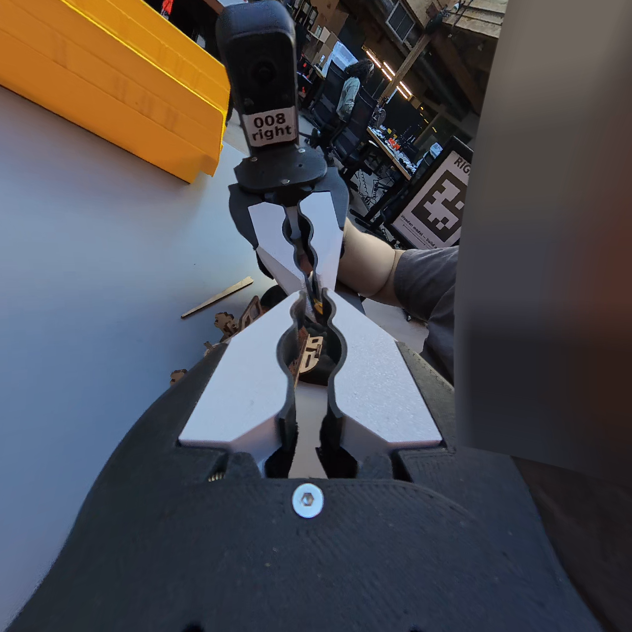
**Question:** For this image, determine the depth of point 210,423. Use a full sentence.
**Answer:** From the viewpoint of this photo, point 210,423 is 6.8 cm away.

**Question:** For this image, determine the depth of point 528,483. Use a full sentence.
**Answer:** From the viewpoint of this photo, point 528,483 is 23.2 cm away.

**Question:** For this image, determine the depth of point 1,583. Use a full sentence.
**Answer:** From the viewpoint of this photo, point 1,583 is 10.9 cm away.

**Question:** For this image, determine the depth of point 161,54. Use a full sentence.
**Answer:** From the viewpoint of this photo, point 161,54 is 38.9 cm away.

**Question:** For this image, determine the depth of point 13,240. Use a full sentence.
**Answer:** From the viewpoint of this photo, point 13,240 is 18.7 cm away.

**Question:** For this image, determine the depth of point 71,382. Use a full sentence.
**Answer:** From the viewpoint of this photo, point 71,382 is 16.1 cm away.

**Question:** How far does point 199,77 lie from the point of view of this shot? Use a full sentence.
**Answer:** The z-distance from the camera to point 199,77 is 41.4 cm.

